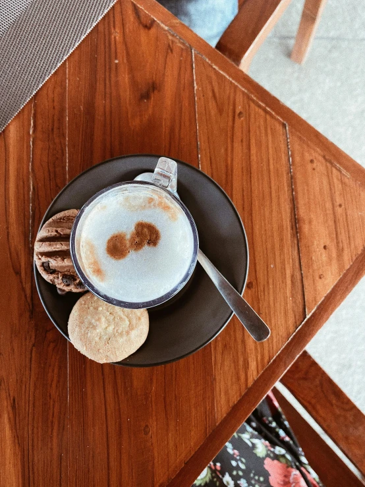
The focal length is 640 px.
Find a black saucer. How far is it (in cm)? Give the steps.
Pixel: (198, 293)
Edge pixels: (121, 157), (204, 344)
Span in the image = sqrt((204 - 121)^2 + (344 - 157)^2) = 205 px
True span ≈ 14.4 cm
Distance = focal length * true span / span in the image = 640 * 14.4 / 205 = 45.0 cm
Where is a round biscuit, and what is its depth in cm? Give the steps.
Pixel: (106, 329)
Edge pixels: (68, 321), (146, 337)
Span in the image = sqrt((146 - 68)^2 + (337 - 321)^2) = 80 px
True span ≈ 5.5 cm
Distance = focal length * true span / span in the image = 640 * 5.5 / 80 = 44.0 cm
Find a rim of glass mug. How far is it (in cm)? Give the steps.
Pixel: (125, 302)
Edge pixels: (70, 239), (196, 260)
Span in the image = sqrt((196 - 70)^2 + (260 - 239)^2) = 128 px
True span ≈ 8.5 cm
Distance = focal length * true span / span in the image = 640 * 8.5 / 128 = 42.5 cm
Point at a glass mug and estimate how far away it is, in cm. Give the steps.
Pixel: (136, 240)
Edge pixels: (109, 302), (168, 159)
Span in the image = sqrt((168 - 109)^2 + (302 - 159)^2) = 155 px
True span ≈ 10.9 cm
Distance = focal length * true span / span in the image = 640 * 10.9 / 155 = 45.0 cm
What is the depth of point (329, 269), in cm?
47.1
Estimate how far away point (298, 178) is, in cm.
47.8
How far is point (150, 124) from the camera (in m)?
0.48
